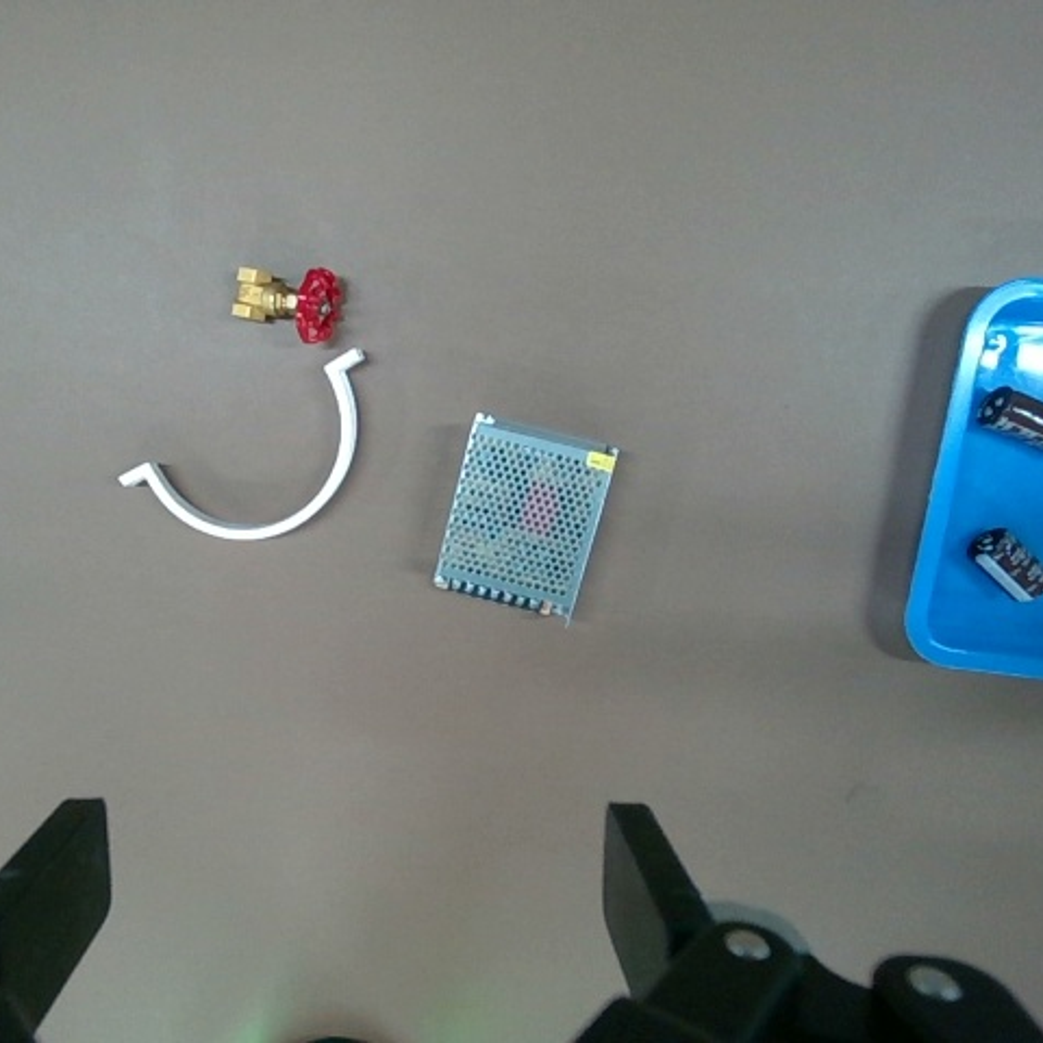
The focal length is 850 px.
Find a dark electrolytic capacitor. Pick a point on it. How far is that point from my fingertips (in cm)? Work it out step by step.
Where the fingertips would meet: pixel (356, 849), depth ≈ 16.4 cm
Dark electrolytic capacitor: pixel (998, 553), depth ≈ 56.3 cm
Forward = object depth − fingertip depth = 56.3 − 16.4 = 39.9 cm
Right of the fingertips ≈ 40.8 cm
Down from the fingertips ≈ -4.7 cm
Total distance = √(forward² + right² + down²) = √(39.9² + 40.8² + (-4.7)²) = 57.3 cm
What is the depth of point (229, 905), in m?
0.69
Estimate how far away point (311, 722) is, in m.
0.66
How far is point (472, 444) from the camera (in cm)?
57.5
